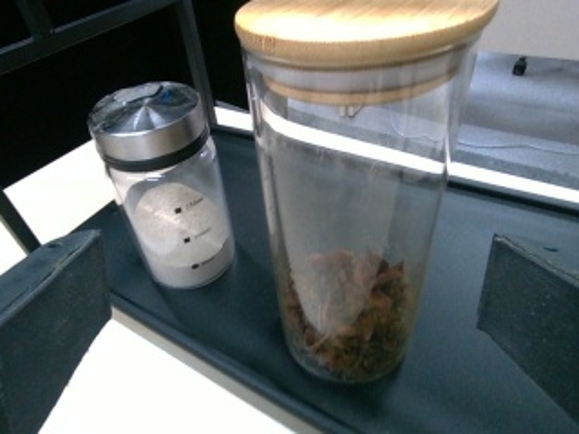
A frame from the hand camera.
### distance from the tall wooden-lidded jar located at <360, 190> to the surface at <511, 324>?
4.8 cm.

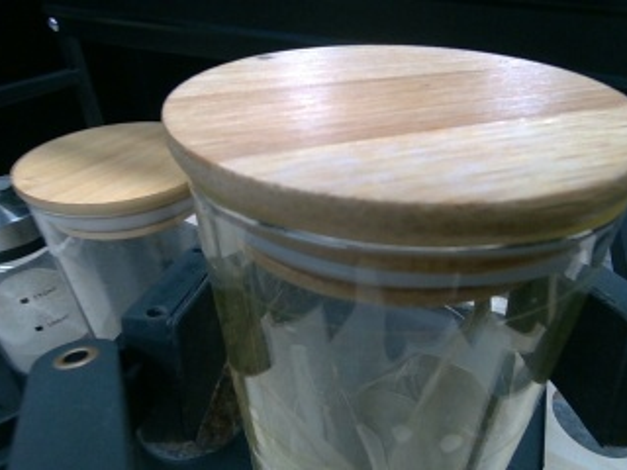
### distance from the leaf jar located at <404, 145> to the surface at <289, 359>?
3.4 cm.

